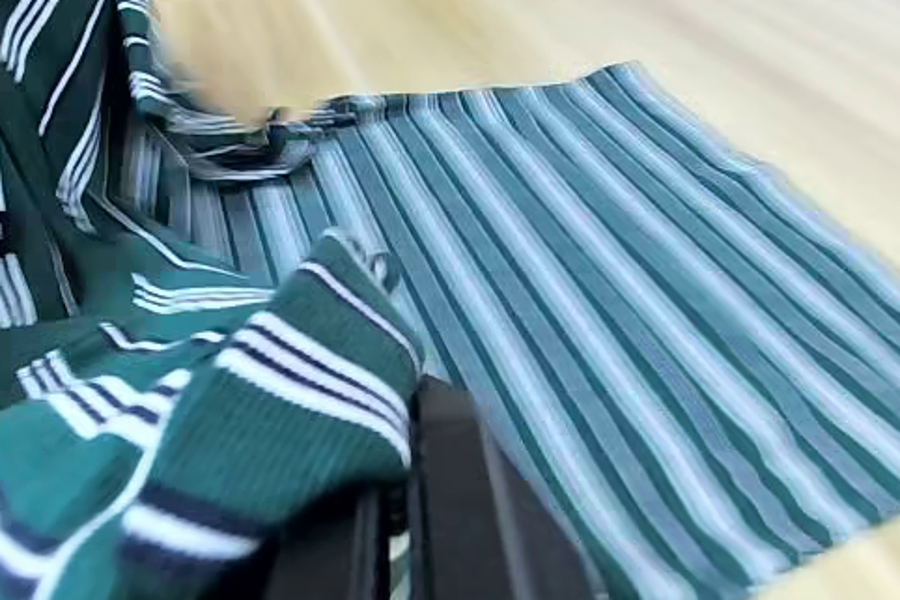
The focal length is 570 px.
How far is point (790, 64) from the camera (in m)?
0.375
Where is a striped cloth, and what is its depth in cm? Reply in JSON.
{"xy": [721, 389], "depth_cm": 20.7}
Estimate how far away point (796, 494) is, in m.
0.180
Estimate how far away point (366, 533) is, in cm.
5.9
